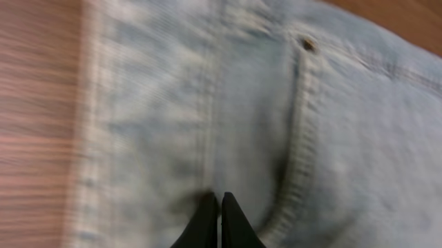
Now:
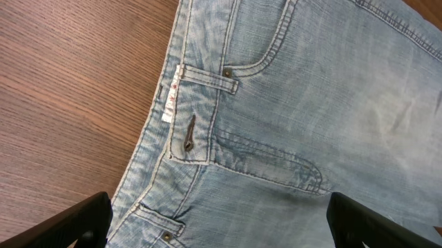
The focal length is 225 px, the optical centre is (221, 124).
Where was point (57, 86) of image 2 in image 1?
out of view
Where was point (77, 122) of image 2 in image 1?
out of view
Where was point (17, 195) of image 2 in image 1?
out of view
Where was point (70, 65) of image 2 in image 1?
out of view
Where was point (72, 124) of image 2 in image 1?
out of view
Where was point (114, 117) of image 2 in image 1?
out of view
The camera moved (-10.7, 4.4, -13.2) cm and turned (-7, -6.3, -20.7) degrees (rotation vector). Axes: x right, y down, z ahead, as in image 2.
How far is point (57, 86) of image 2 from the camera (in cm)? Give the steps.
Match in image 1: out of view, so can't triangulate
Depth ~ 17.7 cm
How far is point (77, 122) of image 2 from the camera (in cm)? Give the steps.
Match in image 1: out of view, so can't triangulate
Depth ~ 18.4 cm
